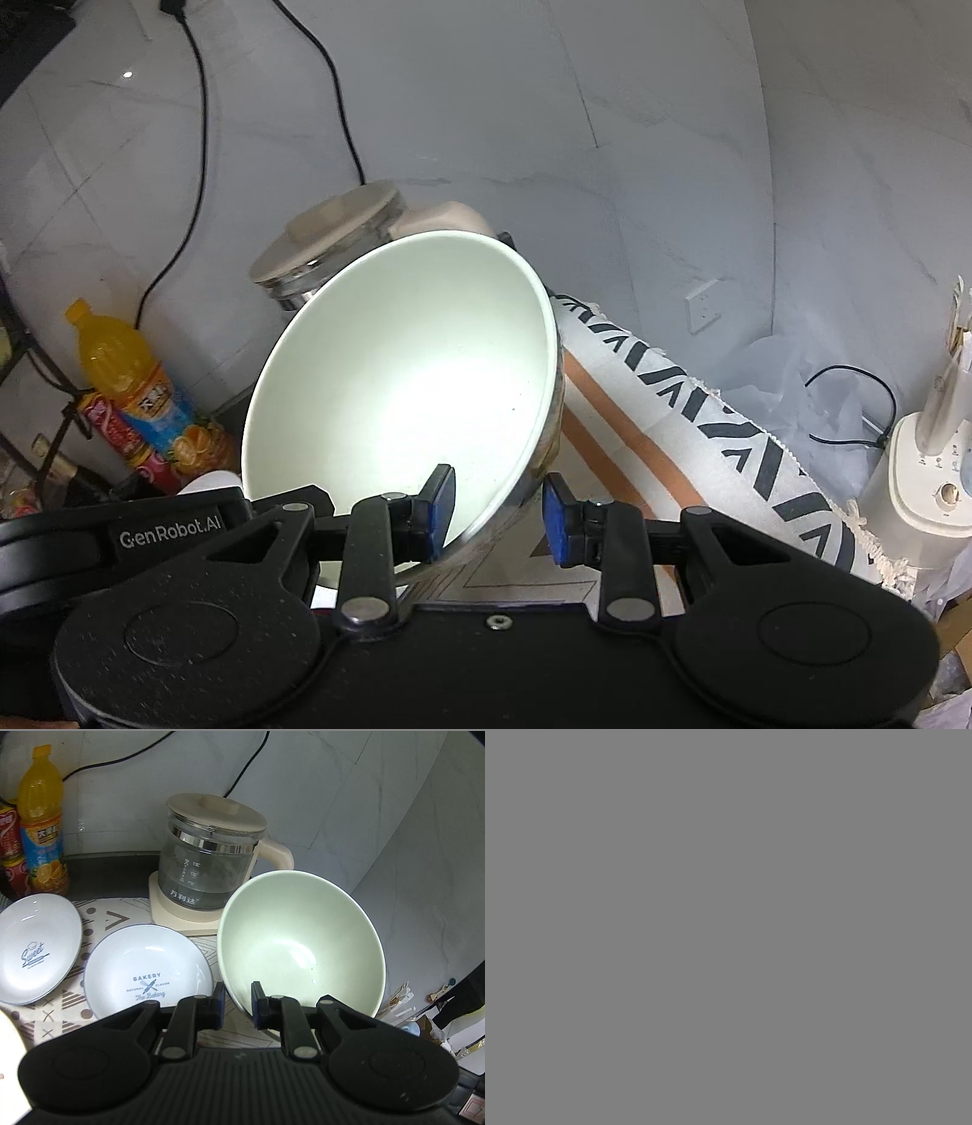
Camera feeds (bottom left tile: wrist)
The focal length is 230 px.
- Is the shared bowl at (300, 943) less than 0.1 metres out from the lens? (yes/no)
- No.
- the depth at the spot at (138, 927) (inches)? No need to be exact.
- Roughly 12 inches.
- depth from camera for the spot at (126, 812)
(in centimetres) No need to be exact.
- That's 34 centimetres.
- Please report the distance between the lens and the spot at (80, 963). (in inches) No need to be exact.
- Roughly 11 inches.
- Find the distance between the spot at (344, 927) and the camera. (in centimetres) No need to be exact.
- 20 centimetres, roughly.
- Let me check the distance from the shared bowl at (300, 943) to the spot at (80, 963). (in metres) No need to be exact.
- That's roughly 0.30 metres.
